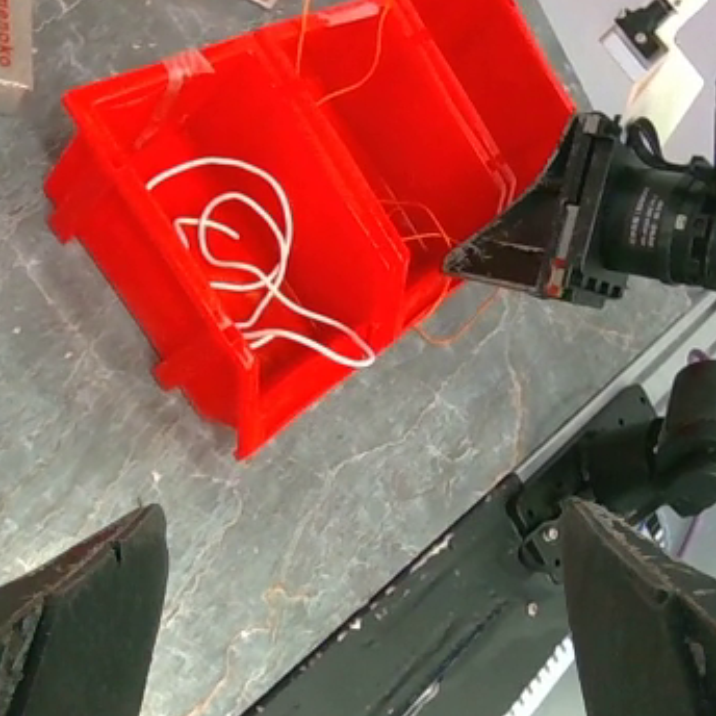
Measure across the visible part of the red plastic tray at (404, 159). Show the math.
True span: about 17.9 cm
Edges: (233, 40), (423, 316)
Span in pixels = sqrt((423 - 233)^2 + (316 - 40)^2) = 335 px
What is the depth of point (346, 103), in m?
0.535
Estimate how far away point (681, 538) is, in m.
0.666
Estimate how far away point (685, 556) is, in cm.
66.3
